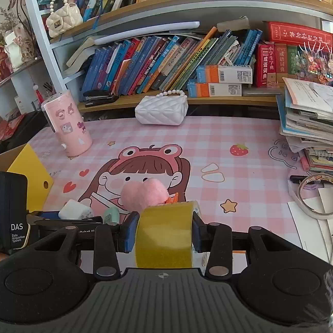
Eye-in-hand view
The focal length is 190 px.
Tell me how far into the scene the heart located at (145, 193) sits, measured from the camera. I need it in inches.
About 9.9 inches
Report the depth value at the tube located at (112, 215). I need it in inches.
About 10.8 inches
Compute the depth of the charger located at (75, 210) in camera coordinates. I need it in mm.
About 285 millimetres
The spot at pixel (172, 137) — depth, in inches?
About 17.4 inches
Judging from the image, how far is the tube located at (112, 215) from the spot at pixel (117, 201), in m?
About 0.049 metres
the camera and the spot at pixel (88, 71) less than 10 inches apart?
No
